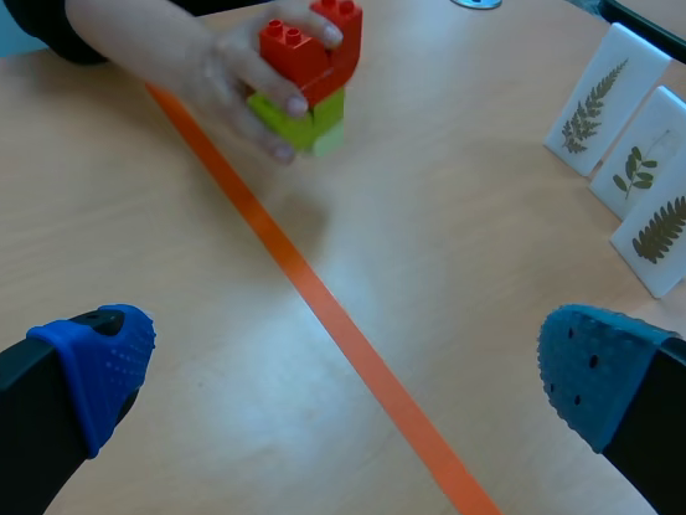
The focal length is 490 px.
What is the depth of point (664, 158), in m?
0.36
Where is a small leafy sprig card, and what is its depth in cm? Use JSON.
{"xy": [628, 65], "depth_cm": 37.4}
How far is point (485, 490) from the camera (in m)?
0.28
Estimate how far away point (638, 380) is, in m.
0.09
